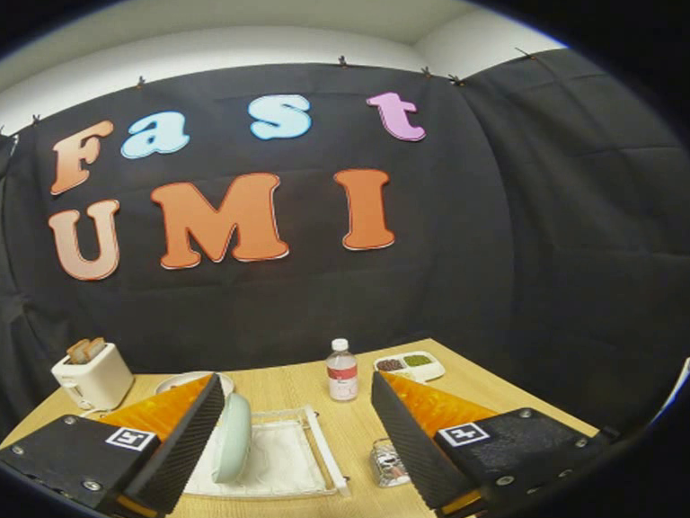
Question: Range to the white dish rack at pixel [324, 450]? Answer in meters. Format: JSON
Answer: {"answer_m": 0.369}

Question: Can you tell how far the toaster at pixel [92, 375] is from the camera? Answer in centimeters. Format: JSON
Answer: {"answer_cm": 39.8}

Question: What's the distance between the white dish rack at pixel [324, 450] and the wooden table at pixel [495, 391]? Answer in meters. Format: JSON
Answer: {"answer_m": 0.415}

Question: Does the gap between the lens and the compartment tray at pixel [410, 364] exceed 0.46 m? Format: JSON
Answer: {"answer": true}

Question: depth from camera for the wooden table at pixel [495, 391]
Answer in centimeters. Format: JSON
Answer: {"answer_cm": 54.4}

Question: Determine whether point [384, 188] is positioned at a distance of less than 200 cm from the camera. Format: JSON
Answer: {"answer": true}

